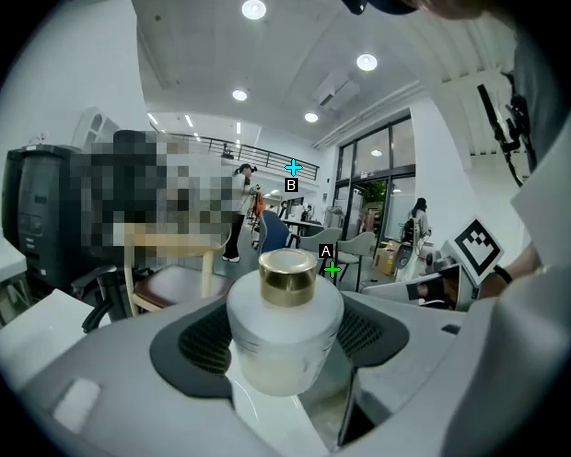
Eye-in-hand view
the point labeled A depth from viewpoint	2.39 m
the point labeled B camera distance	5.90 m
